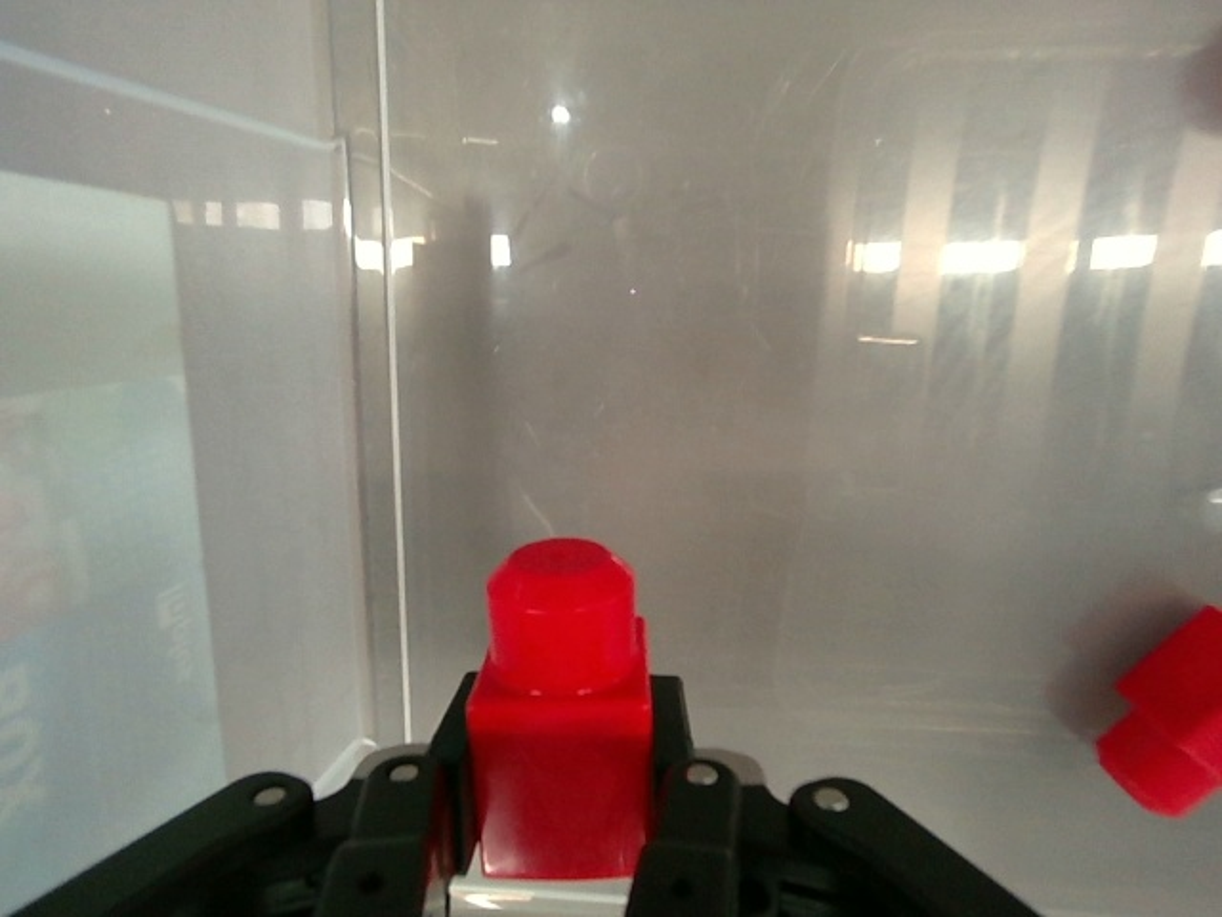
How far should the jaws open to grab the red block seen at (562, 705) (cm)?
Somewhere near 3.0 centimetres.
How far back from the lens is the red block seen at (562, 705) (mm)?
Approximately 123 millimetres.
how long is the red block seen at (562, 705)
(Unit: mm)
Probably 59 millimetres.
